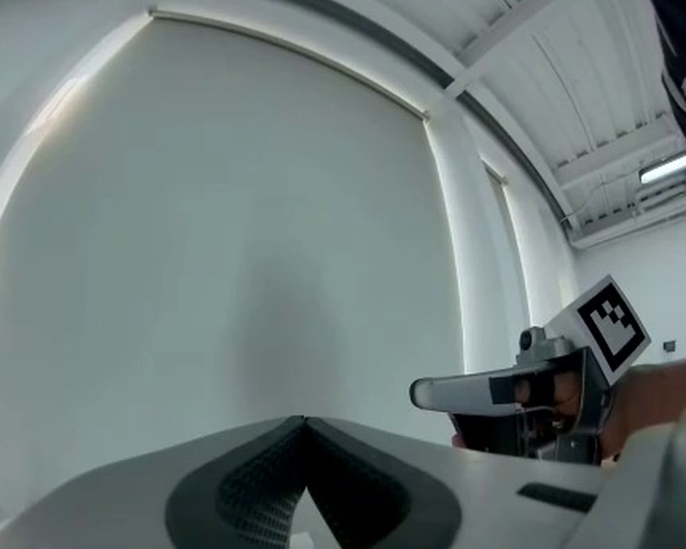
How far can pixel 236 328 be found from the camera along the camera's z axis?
506mm

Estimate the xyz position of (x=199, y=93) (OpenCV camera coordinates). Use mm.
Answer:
(-458, -639, 637)

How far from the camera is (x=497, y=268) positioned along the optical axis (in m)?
0.999

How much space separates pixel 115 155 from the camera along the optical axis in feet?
1.443

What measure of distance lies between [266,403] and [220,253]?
37.9 centimetres

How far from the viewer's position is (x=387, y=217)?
92.2 centimetres

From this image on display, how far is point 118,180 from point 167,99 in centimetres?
35.7

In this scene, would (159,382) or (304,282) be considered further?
(304,282)

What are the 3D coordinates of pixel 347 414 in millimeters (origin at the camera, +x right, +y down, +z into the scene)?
(22, 381, 593)

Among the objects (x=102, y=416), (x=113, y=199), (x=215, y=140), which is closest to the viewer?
(x=102, y=416)

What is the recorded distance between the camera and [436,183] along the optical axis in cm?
125.9

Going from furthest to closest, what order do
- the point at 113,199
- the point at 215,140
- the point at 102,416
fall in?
1. the point at 215,140
2. the point at 113,199
3. the point at 102,416

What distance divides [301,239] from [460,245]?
2.697 ft

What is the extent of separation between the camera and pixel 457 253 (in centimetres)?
113.2

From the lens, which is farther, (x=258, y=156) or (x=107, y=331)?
(x=258, y=156)

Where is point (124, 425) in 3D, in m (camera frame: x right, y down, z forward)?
(-0.434, 0.302, 0.307)

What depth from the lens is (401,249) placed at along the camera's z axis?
912 mm

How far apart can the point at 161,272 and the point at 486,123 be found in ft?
8.122

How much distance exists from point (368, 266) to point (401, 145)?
0.791 meters

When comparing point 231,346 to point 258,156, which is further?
point 258,156

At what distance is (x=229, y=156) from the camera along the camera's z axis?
63.0 centimetres

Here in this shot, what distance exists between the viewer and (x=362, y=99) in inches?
45.29

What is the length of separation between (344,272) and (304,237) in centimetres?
15.8
